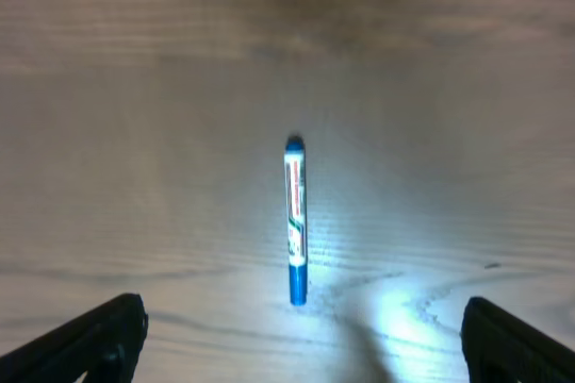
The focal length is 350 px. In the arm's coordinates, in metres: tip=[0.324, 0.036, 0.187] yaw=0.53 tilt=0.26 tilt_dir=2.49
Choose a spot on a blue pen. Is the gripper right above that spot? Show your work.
Blue pen: pixel (295, 189)
Spot straight below the gripper: (323, 182)
Offset right in the picture ≈ -0.022 m
Offset up in the picture ≈ -0.004 m
Picture right, in the arm's axes = (cos(yaw), sin(yaw)) = (cos(0.53), sin(0.53)) = (0.863, 0.506)
Picture up, in the arm's axes = (-sin(yaw), cos(yaw)) = (-0.506, 0.863)
Move = offset right × picture right + offset up × picture up = -0.022 × (0.863, 0.506) + (-0.004) × (-0.506, 0.863) = (-0.017, -0.015) m
New position = tip + move = (0.324, 0.036) + (-0.017, -0.015) = (0.307, 0.021) m
Length of the move = √((-0.017)² + (-0.015)²) = 0.023 m
Lined up (within 0.02 m)? 0.023 ≥ 0.02, so no
